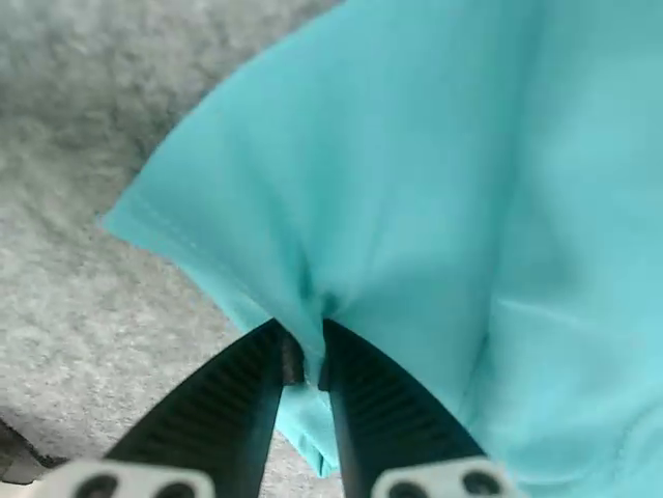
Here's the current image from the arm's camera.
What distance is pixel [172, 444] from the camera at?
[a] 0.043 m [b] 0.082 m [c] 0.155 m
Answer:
b
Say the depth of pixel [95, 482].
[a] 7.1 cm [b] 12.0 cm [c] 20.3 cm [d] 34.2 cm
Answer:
a
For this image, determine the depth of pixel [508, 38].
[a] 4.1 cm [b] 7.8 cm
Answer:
b
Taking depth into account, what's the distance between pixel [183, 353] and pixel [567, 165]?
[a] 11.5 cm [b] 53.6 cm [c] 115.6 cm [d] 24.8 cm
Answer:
a
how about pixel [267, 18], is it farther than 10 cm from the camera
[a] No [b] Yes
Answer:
a
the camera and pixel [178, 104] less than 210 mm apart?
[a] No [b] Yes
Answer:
b
